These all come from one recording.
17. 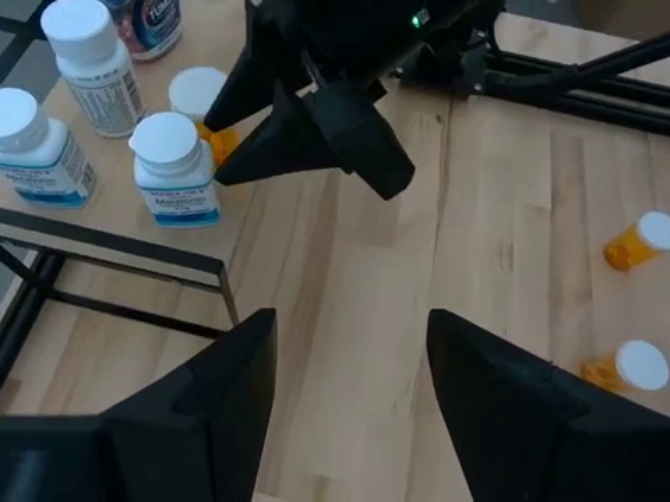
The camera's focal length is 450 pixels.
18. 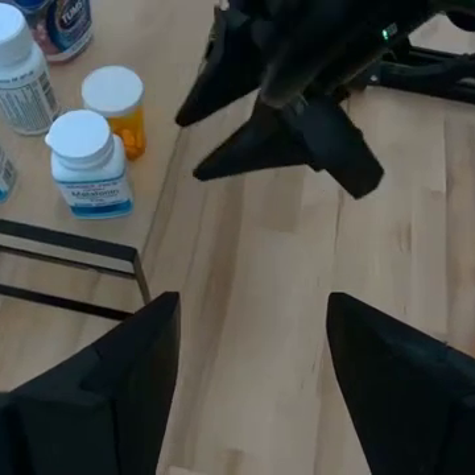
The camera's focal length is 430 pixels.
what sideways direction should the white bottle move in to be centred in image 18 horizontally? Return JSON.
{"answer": "right"}

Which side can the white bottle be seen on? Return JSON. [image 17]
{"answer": "left"}

